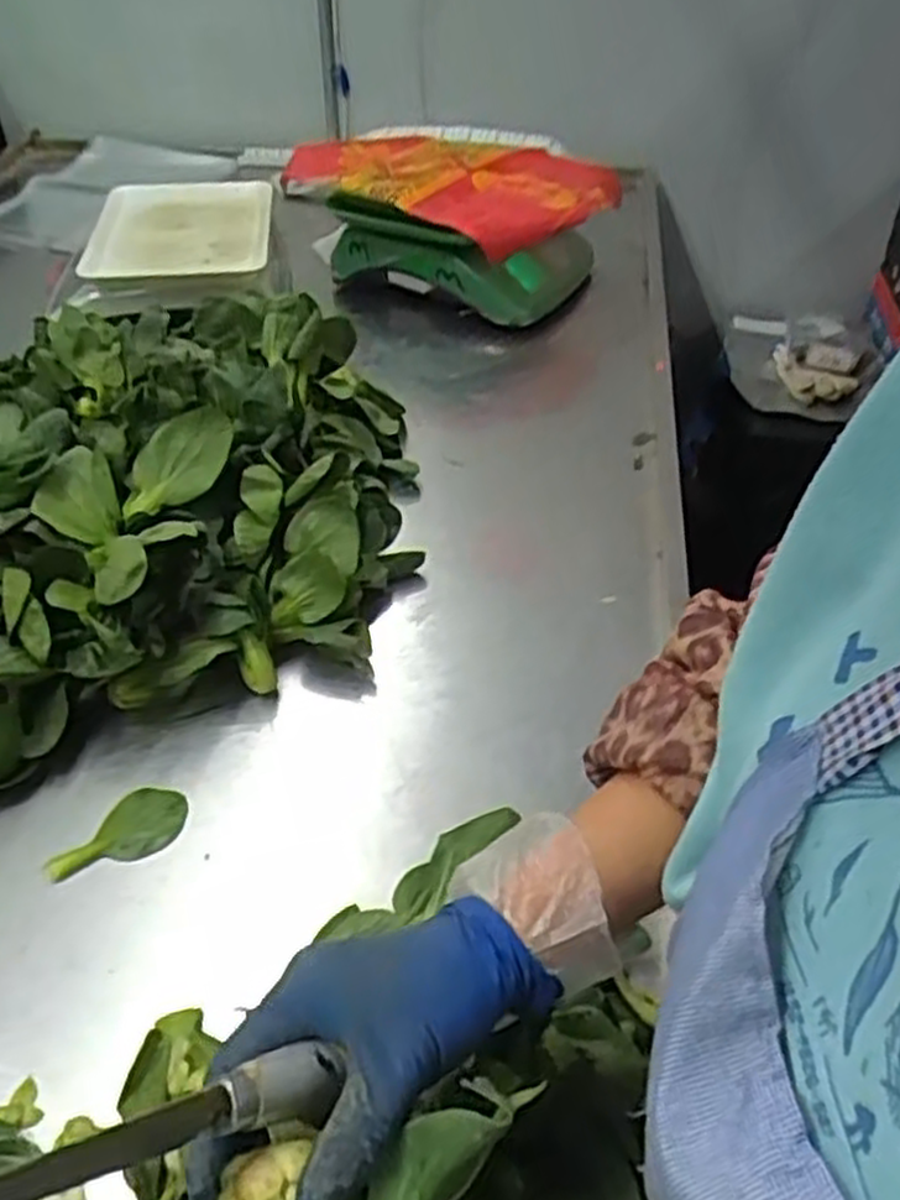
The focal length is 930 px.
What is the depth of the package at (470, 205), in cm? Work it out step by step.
Edges: (285, 168), (618, 205)
Physical size ≈ 43.4 cm
Size in pixels = sqrt((618 - 285)^2 + (205 - 168)^2) = 335 px
Depth = focal length * physical size / size in pixels = 930 * 43.4 / 335 = 120.5 cm
